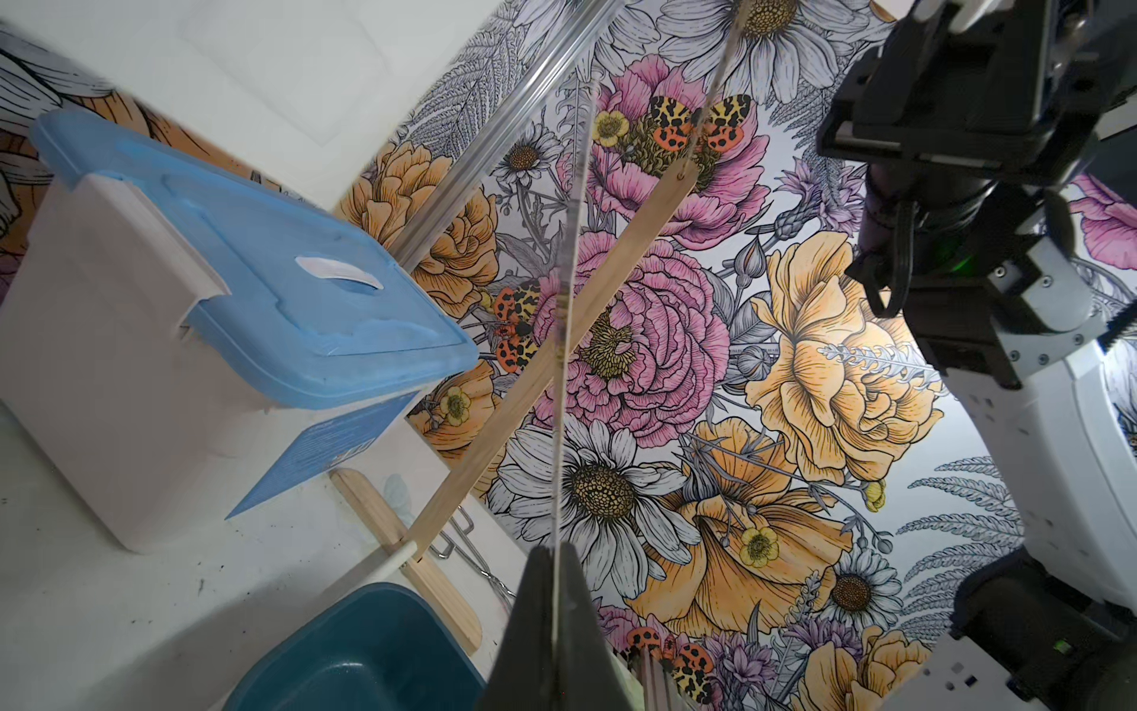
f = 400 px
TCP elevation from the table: 11 inches
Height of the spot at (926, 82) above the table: 20 inches
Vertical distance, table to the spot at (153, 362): 5 inches
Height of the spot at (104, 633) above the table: 0 inches
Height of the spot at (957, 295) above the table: 19 inches
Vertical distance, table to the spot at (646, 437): 9 inches
